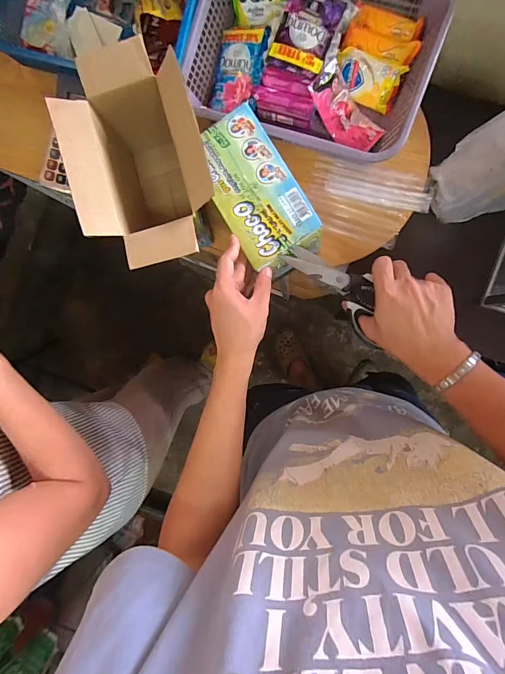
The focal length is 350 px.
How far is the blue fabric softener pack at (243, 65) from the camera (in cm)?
56.2
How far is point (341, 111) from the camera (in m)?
0.532
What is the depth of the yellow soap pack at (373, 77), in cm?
54.7
